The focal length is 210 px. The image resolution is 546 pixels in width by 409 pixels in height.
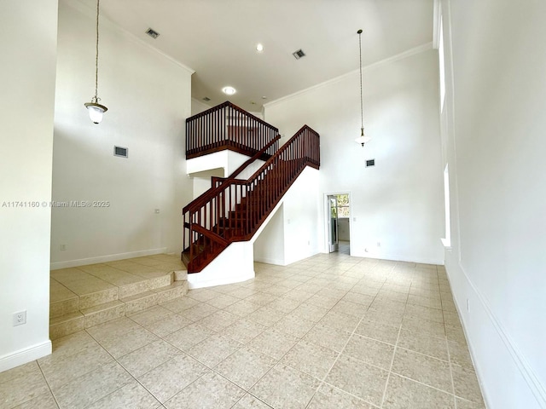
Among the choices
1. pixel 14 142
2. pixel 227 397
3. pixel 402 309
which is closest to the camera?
pixel 227 397

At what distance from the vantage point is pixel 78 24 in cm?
432

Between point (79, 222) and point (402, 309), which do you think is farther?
point (79, 222)

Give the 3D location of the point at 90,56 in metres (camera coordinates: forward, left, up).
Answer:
(4.43, 3.86, 3.12)

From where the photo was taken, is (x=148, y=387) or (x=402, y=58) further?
(x=402, y=58)

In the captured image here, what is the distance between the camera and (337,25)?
490 centimetres

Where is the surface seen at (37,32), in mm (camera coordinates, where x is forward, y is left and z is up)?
(2121, 2381, 1735)

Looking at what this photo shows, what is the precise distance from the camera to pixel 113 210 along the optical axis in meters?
4.68

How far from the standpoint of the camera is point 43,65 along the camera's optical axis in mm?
2150

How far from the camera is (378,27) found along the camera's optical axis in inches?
195

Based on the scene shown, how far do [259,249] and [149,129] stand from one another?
4.27 metres

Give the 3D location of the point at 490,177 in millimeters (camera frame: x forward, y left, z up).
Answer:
(1439, -1487, 184)

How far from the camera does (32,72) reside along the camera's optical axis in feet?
6.86

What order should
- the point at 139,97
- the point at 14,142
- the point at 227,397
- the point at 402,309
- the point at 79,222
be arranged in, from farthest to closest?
1. the point at 139,97
2. the point at 79,222
3. the point at 402,309
4. the point at 14,142
5. the point at 227,397

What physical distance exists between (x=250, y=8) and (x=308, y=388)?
6.41 meters

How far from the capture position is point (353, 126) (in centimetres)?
648

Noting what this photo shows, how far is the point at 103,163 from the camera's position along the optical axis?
4559 millimetres

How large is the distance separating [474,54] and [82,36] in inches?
260

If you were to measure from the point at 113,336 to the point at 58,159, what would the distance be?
3.58m

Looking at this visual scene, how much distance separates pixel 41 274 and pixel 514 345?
3.69 m

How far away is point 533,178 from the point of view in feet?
2.92

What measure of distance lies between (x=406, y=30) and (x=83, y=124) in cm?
751
